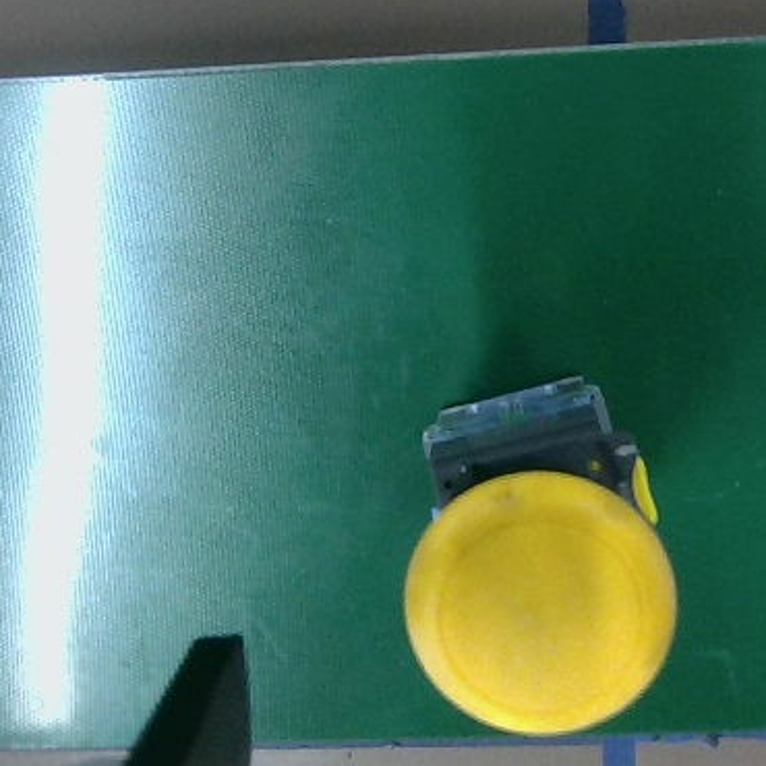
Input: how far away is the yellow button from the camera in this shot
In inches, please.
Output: Roughly 5.8 in
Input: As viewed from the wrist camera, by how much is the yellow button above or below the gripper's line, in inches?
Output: 0.6 in up
